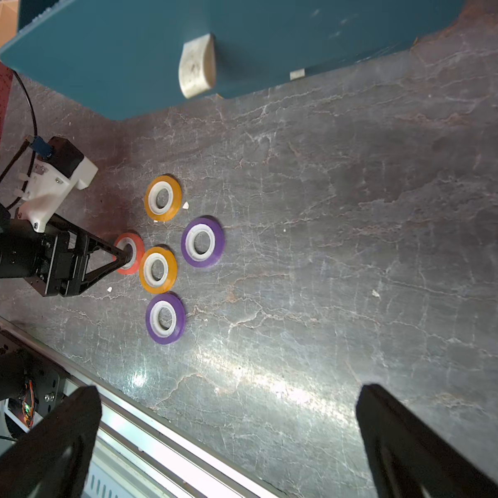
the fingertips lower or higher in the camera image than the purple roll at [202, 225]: Lower.
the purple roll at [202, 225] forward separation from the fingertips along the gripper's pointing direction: 0.231 meters.
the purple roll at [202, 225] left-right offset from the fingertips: 0.026 meters to the left.
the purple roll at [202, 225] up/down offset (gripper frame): 0.037 meters down.
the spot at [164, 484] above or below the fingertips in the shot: Below.
